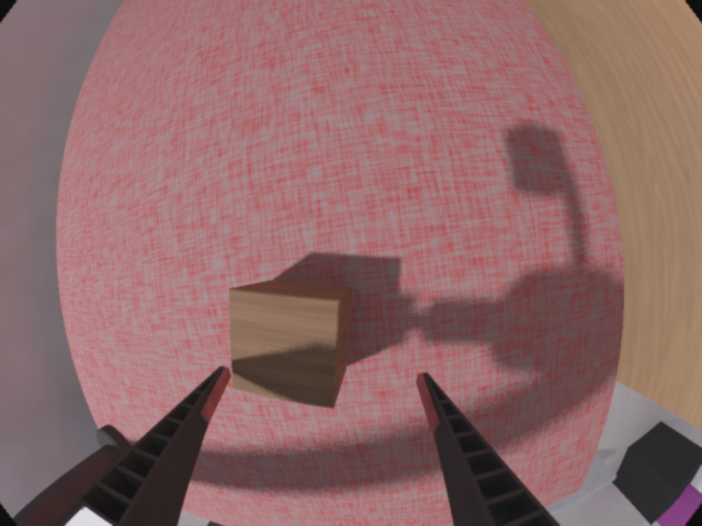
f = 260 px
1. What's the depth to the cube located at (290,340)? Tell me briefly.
Estimated at 4.4 inches.
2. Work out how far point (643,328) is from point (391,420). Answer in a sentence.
They're about 19.3 inches apart.
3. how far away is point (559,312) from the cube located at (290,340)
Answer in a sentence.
I get 7.1 inches.
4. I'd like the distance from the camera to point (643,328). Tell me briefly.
Depth: 9.7 inches.
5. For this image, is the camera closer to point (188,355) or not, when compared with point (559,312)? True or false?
False
